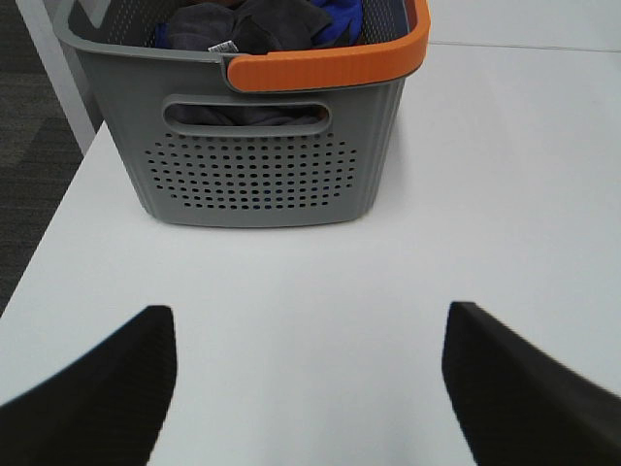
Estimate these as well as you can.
What is the depth value of the dark towel located at <247, 23>? Answer: Roughly 49.4 cm
I'd like the distance from the camera to the blue cloth located at <344, 17>. Answer: Roughly 57.0 cm
Along the optical axis, what's the offset from the spot at <344, 164> to the spot at <520, 230>? Answer: Roughly 7.1 cm
Compute the norm of the vector from the dark towel located at <247, 23> to the blue cloth located at <344, 17>. Answer: Roughly 13.5 cm
Figure out whether the spot at <60, 338> or the spot at <133, 343> is nearer the camera. Answer: The spot at <133, 343>
Let me know the depth of the spot at <291, 426>. Answer: Roughly 33.9 cm
